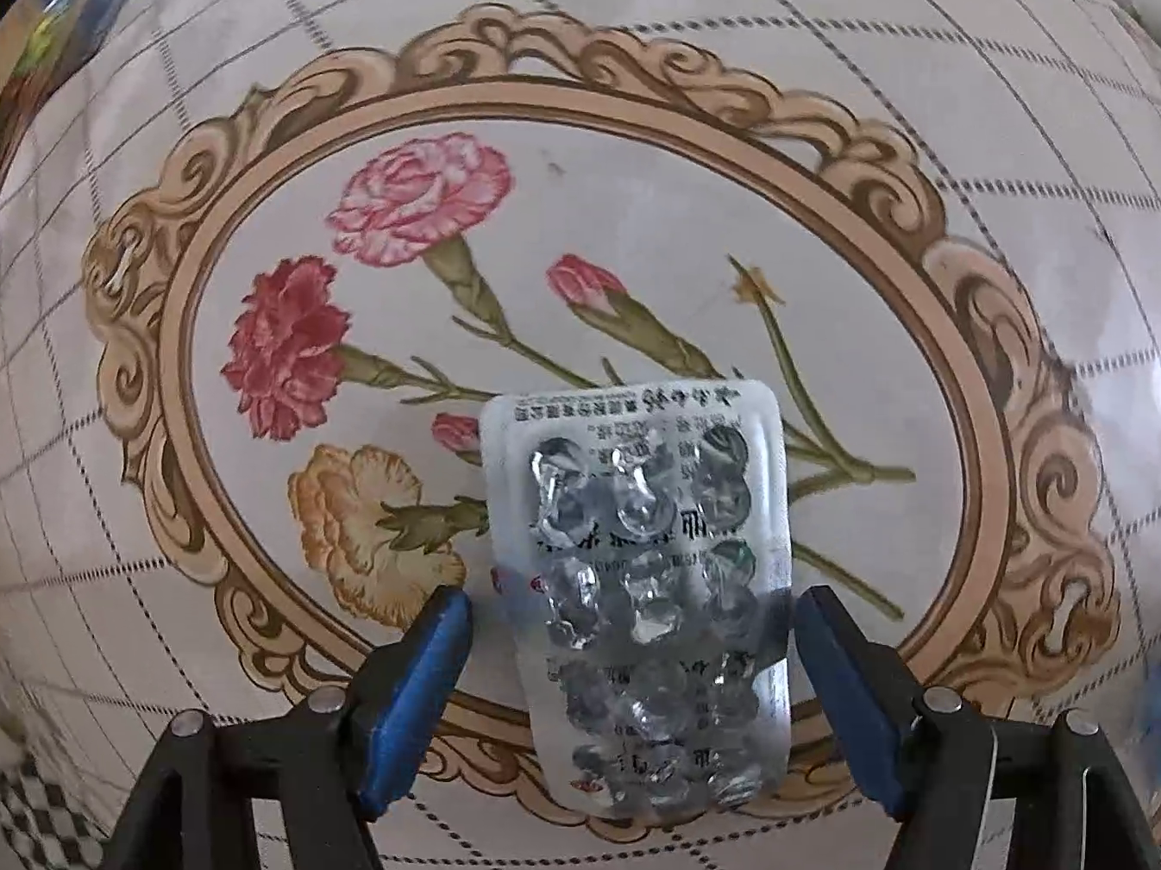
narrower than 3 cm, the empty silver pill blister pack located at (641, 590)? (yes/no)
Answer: No
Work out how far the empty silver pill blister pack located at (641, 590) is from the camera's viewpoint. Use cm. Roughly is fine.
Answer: 11
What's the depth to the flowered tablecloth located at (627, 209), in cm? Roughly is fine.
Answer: 11
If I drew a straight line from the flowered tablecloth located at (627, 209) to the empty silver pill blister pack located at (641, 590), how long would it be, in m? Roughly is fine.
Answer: 0.09
